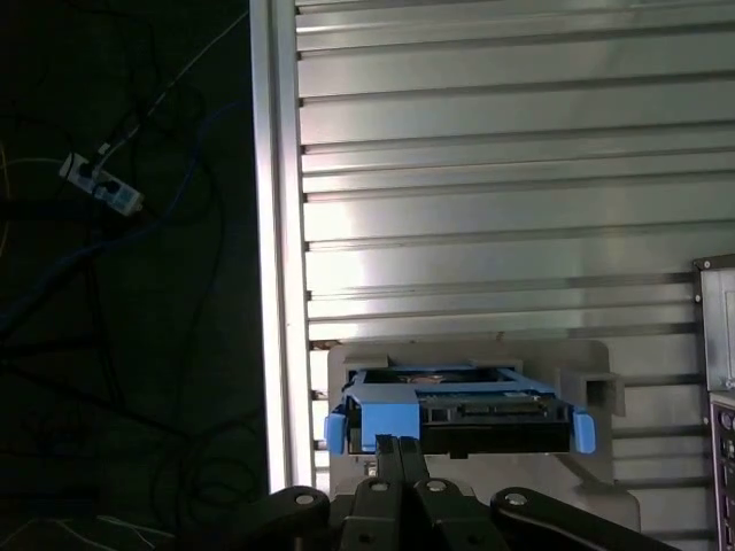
**Tell me the distance from the viewpoint to the disk at (x=482, y=406).
1) 20.8 cm
2) 10.0 cm**
1

**Which is nearer to the camera, would you say: the pale grey holder at (x=592, y=385) or the point at (x=472, y=381)?
1) the point at (x=472, y=381)
2) the pale grey holder at (x=592, y=385)**
1

**dist the point at (x=463, y=473) to the disk at (x=482, y=406)?
1) 61.8 cm
2) 15.9 cm
3) 122.0 cm
4) 31.3 cm**
2

**Estimate the distance from the camera to the point at (x=641, y=28).
1) 212.7 cm
2) 36.5 cm
3) 118.2 cm
4) 65.7 cm**
2

**Am I right that the point at (x=75, y=315) is closer to the camera than the point at (x=463, y=473), or not?
1) Yes
2) No**
2

**Of the point at (x=170, y=495) and the point at (x=303, y=379), which one is farther from the camera?
1) the point at (x=303, y=379)
2) the point at (x=170, y=495)**
2

